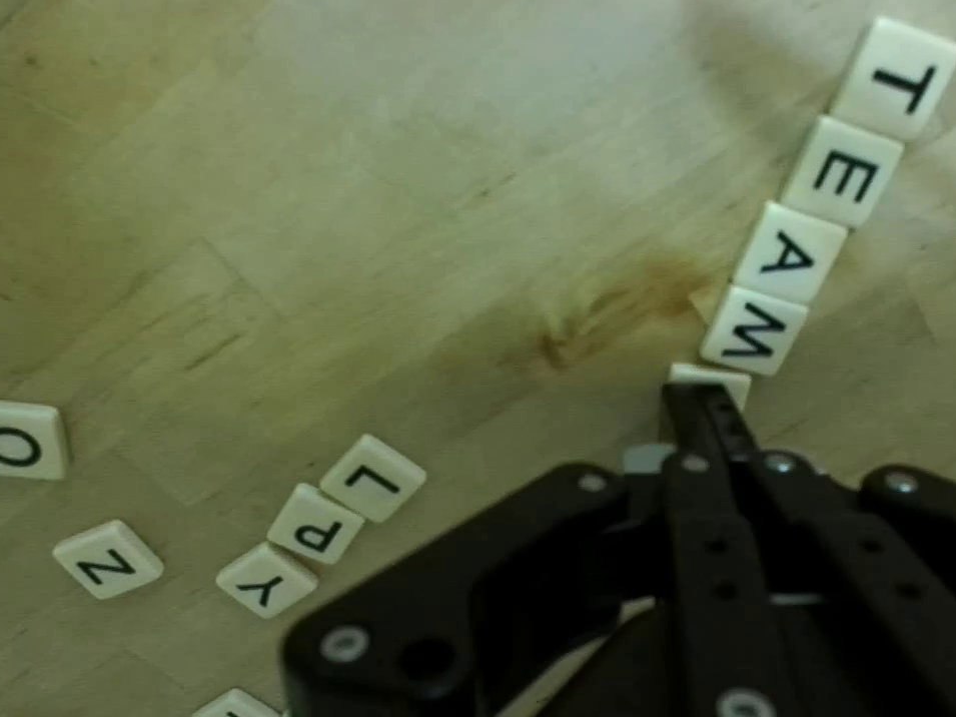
Give me the width of the tile at pixel (372, 480), please. Report lengths in centimeters.

~1.9 cm

What's the depth of the tile at pixel (372, 480) in this frame? Report lengths in centimeters.

~17.6 cm

